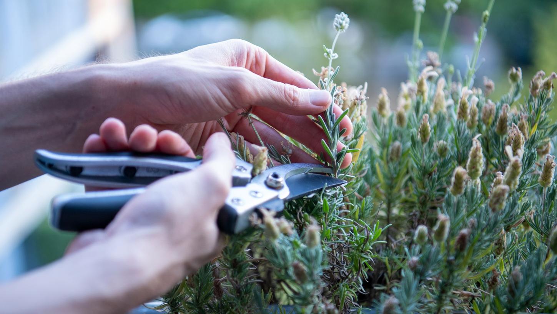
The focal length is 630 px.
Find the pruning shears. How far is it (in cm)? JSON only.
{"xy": [161, 167], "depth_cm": 41.7}
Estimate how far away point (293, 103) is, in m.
0.474
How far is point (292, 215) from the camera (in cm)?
43.6
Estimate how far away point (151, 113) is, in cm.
51.0
